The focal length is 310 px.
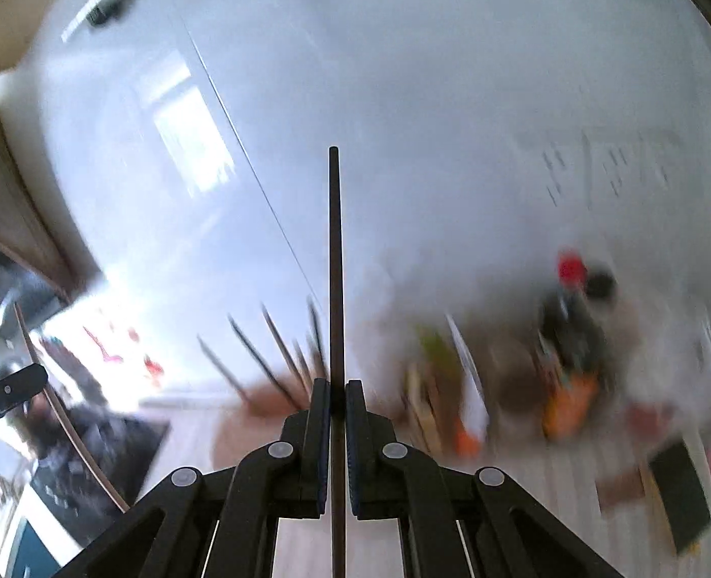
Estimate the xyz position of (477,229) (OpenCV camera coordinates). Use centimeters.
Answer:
(12.1, -5.9, 29.1)

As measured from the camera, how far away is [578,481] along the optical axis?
25.9 cm

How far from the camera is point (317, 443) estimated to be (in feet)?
0.256

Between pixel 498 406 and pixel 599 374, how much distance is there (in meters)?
0.121

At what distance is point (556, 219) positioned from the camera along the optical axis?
26.8 centimetres

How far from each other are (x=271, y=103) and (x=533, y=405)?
1.281 feet

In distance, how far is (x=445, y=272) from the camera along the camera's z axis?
326 millimetres

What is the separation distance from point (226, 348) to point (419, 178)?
0.382m

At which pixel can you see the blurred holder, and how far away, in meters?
(262,394), 0.280 meters

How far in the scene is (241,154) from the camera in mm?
270

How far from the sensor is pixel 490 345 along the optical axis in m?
0.377

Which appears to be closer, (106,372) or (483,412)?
(483,412)

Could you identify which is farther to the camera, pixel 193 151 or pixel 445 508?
pixel 193 151

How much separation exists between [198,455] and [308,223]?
473 mm

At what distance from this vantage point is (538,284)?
0.316 meters

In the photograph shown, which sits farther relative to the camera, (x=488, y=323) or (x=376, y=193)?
(x=488, y=323)

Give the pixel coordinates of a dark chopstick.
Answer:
(334, 267)

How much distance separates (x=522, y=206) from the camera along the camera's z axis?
0.881ft

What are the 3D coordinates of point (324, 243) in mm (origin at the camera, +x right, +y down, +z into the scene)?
(-32, -48, 323)
